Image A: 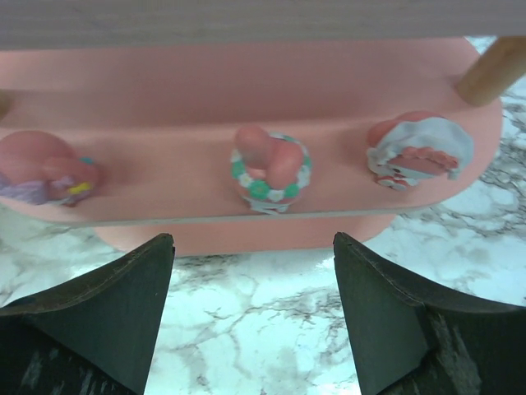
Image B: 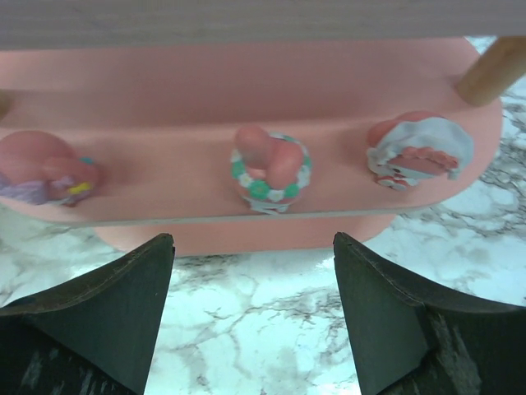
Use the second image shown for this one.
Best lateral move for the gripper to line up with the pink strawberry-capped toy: right.
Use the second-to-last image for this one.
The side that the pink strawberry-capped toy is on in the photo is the right.
